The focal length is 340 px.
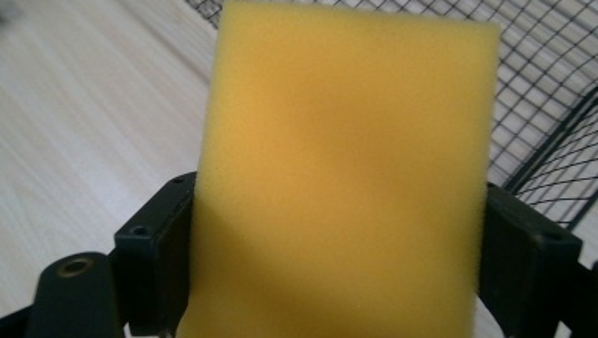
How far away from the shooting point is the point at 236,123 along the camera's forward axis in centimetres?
7.7

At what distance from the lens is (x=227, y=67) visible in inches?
3.07

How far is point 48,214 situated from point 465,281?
0.261 m

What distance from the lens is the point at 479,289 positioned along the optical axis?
0.083 meters

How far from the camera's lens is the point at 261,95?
7.7 cm

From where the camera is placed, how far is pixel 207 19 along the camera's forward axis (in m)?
0.254

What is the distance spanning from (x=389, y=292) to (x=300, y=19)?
65mm

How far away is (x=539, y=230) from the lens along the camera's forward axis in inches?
2.63

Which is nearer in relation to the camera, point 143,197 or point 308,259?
point 308,259

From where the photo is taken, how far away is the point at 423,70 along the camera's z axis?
7.6cm

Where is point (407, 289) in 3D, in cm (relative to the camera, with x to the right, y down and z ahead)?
(2.5, 2.7, 7.7)

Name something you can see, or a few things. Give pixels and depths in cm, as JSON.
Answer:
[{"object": "sponge", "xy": [345, 183], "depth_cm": 7.7}]

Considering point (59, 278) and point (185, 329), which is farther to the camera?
point (185, 329)

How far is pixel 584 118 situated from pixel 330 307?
24.0 centimetres

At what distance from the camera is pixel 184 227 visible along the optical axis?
0.251ft

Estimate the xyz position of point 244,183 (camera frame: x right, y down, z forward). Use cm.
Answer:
(-1.2, 0.3, 7.7)
